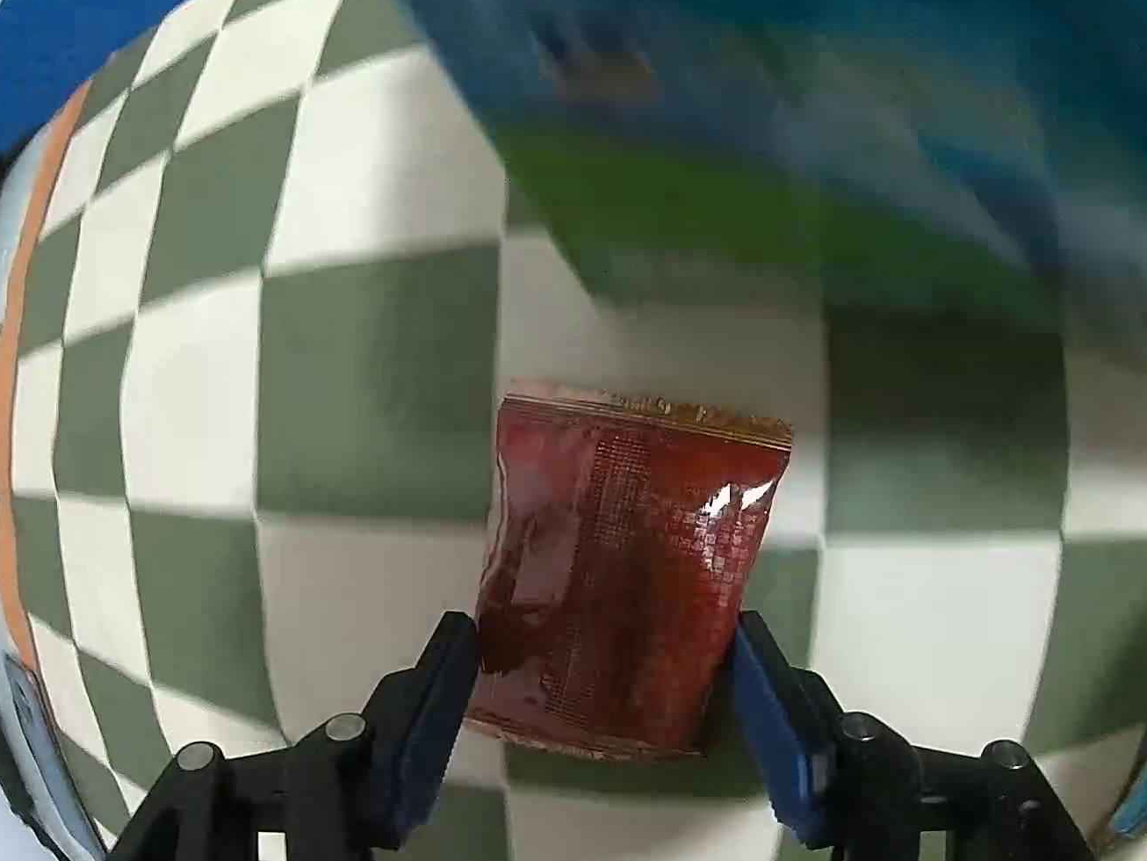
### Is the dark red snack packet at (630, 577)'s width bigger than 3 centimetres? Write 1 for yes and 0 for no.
1

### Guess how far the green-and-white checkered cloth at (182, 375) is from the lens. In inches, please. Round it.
I'd estimate 6 inches.

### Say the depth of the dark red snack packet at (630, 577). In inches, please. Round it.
Looks like 4 inches.

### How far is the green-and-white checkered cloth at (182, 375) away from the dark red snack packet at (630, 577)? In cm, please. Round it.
Best guess: 17 centimetres.

